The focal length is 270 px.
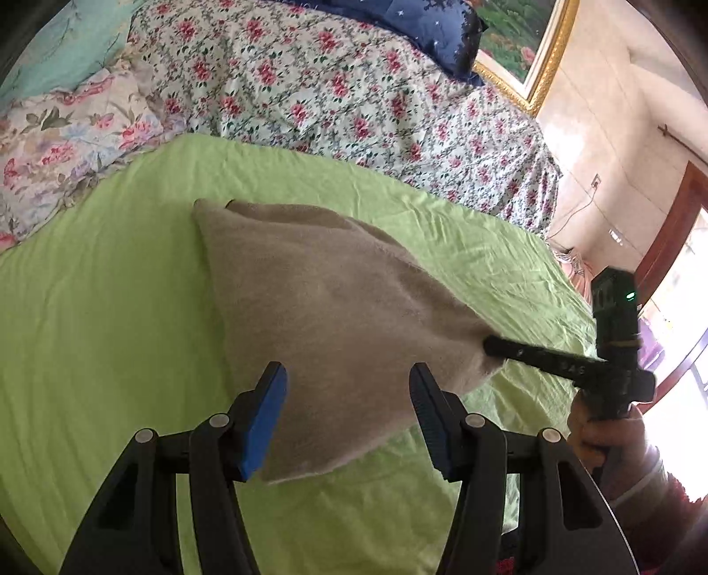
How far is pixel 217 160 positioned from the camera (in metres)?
0.404

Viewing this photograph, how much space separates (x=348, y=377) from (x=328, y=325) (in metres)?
0.044

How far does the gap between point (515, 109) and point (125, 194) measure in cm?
104.9

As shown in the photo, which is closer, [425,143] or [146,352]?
[146,352]

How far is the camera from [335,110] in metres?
0.492

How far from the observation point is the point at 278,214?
1.063ft

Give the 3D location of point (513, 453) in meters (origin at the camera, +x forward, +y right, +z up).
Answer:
(0.062, 0.051, -0.048)

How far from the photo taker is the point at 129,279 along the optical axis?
0.214 meters

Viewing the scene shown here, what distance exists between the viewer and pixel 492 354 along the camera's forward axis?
0.225 metres

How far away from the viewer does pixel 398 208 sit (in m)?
0.544

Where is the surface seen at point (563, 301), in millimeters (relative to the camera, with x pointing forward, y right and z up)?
(570, 579, -14)

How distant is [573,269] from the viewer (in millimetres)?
1308

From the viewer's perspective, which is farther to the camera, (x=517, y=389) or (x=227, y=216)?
(x=517, y=389)

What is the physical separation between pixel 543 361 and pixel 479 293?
298 mm

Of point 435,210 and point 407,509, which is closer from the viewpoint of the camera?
point 407,509

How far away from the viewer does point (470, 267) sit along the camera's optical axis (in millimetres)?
515

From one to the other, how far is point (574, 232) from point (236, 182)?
1.946 metres

